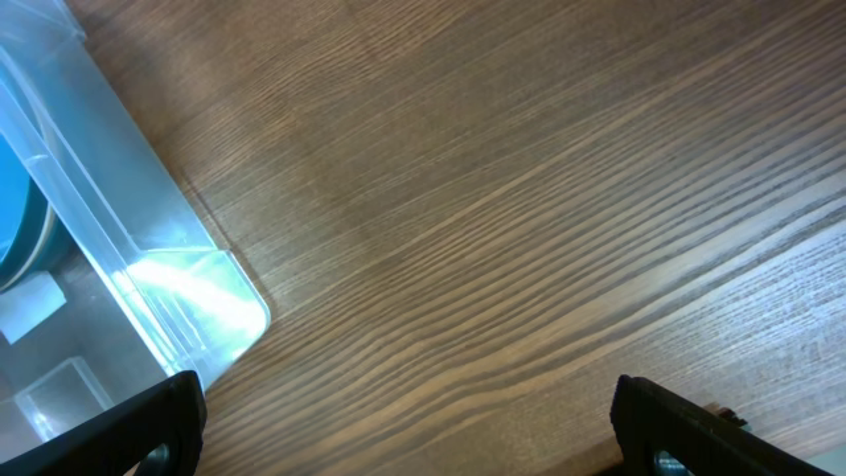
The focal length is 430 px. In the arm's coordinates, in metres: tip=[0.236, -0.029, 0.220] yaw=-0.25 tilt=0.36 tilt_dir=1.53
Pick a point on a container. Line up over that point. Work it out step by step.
Container: pixel (163, 315)
Where the gripper would land: (444, 258)
Offset right in the picture: about -0.144 m
Offset up in the picture: about -0.017 m
Picture right, in the arm's axes = (cos(yaw), sin(yaw)) = (cos(-0.25), sin(-0.25)) = (0.969, -0.247)
Picture up, in the arm's axes = (-sin(yaw), cos(yaw)) = (0.247, 0.969)
Move = offset right * picture right + offset up * picture up = -0.144 * (0.969, -0.247) + (-0.017) * (0.247, 0.969) = (-0.144, 0.019) m
Goal = tip + move = (0.236, -0.029) + (-0.144, 0.019) = (0.092, -0.010) m
Length of the move = sqrt((-0.144)^2 + 0.019^2) = 0.145 m
Lined up before moving (within 0.02 m)? 0.145 >= 0.02, so no
